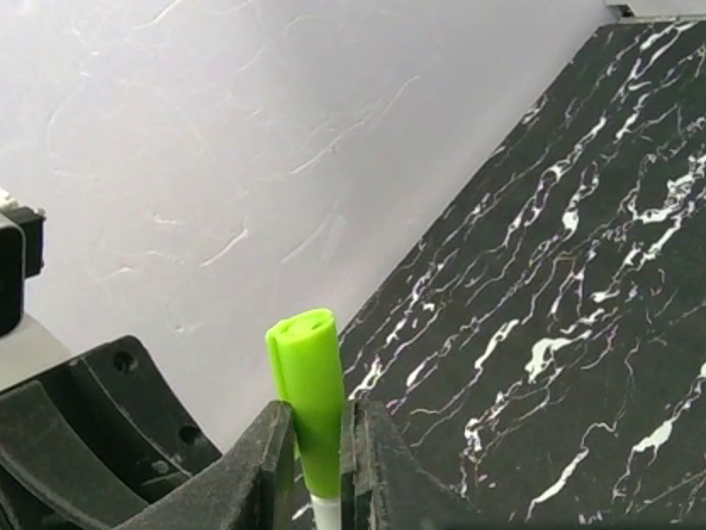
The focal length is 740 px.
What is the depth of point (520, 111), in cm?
79.1
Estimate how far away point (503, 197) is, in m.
0.72
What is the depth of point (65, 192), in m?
0.66
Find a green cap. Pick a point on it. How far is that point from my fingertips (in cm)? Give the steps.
Where the fingertips would meet: pixel (319, 417), depth ~ 14.9 cm
Green cap: pixel (302, 340), depth ~ 13.6 cm
Ahead = object depth - fingertip depth = 13.6 - 14.9 = -1.3 cm
Right of the fingertips ~ -0.2 cm
Down from the fingertips ~ -1.6 cm
Total distance = sqrt(ahead**2 + right**2 + down**2) = sqrt((-1.3)**2 + (-0.2)**2 + (-1.6)**2) = 2.1 cm
